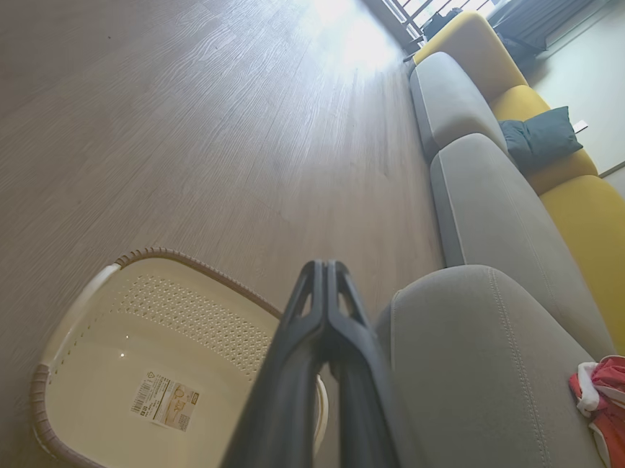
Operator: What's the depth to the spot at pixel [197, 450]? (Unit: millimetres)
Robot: 475 mm
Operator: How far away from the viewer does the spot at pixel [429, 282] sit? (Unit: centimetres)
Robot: 72.3 cm
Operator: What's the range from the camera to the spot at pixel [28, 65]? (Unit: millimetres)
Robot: 604 mm
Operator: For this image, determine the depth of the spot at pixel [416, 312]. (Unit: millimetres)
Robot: 702 mm
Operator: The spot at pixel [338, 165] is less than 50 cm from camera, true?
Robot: No
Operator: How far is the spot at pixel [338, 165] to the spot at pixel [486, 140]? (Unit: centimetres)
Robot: 83.5 cm
